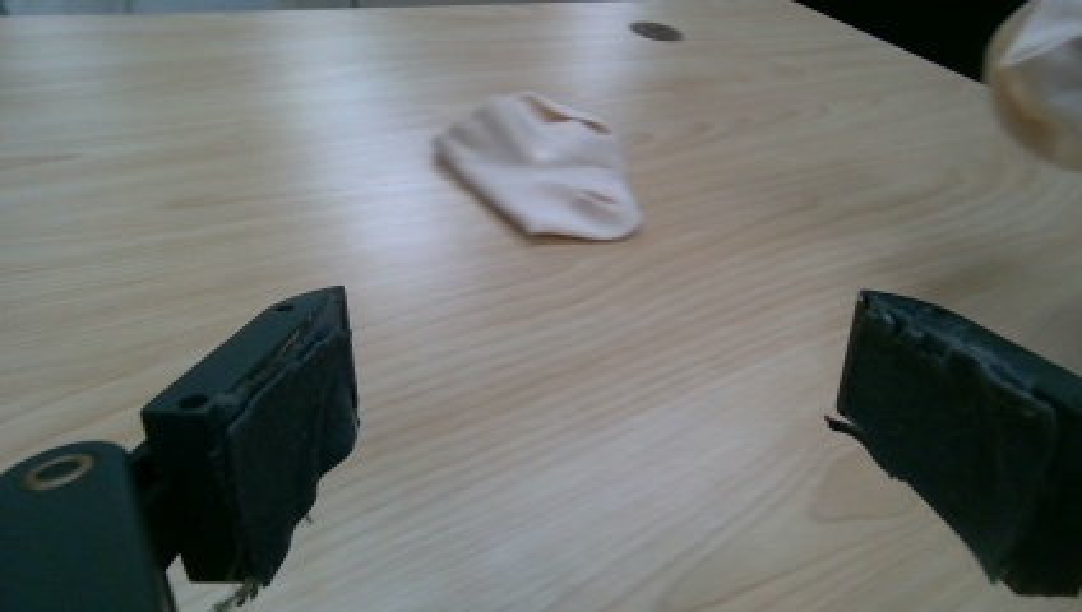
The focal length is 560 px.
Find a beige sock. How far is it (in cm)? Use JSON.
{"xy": [532, 151], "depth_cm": 27.4}
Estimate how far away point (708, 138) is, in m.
0.347
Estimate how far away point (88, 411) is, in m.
0.163
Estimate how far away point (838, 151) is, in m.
0.359
